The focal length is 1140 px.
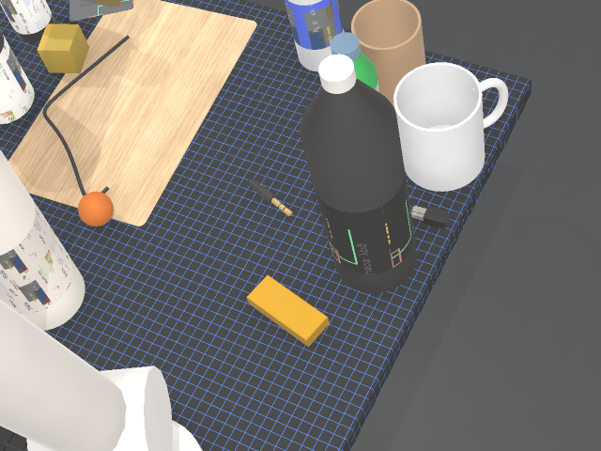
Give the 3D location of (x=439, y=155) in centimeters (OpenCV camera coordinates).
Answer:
(14.4, -7.3, 118.6)

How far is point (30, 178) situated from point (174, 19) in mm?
281

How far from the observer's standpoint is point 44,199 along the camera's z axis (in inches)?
52.18

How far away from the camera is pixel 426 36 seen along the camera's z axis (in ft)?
7.080

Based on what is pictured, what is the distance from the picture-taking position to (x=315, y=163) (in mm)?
1015

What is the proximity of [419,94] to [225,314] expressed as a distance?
1.034ft

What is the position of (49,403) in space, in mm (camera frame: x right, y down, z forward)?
(-175, 124, 786)

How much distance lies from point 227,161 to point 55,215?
20.9cm

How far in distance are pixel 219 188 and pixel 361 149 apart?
0.339 m

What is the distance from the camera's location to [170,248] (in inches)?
49.59

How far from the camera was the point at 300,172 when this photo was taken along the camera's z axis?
1.286m

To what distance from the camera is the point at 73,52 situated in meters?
1.400

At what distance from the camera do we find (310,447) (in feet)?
3.634

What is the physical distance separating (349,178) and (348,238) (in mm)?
106

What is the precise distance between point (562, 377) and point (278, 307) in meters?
0.727

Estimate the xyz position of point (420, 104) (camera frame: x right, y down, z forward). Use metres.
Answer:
(0.131, -0.132, 1.246)

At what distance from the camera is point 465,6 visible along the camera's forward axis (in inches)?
85.91

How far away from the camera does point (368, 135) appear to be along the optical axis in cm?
98.5
